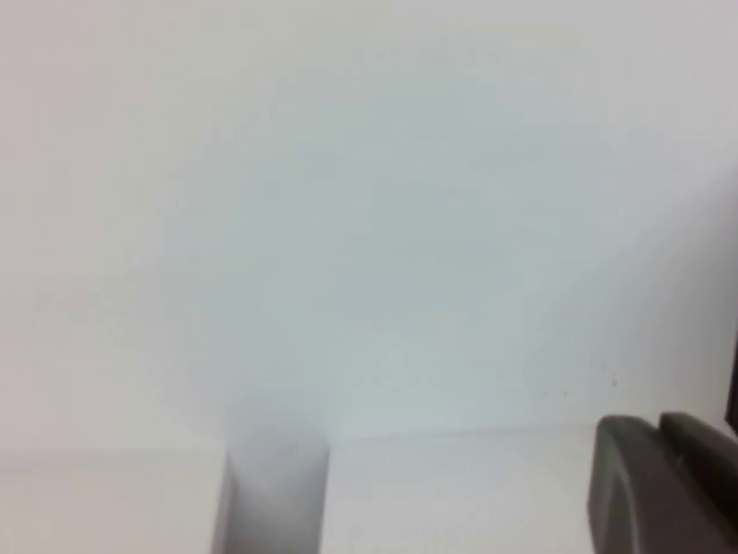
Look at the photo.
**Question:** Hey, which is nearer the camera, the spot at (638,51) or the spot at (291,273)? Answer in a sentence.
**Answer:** The nearer to the camera, of the spot at (638,51) and the spot at (291,273), is the spot at (638,51).

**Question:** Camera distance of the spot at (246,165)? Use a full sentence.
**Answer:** The distance from the camera to the spot at (246,165) comes out to 56.6cm.

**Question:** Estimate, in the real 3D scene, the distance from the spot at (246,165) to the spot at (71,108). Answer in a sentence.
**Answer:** A string stretched from the spot at (246,165) to the spot at (71,108) would measure 13.7cm.

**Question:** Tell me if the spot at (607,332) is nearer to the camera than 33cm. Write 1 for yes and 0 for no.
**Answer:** 0

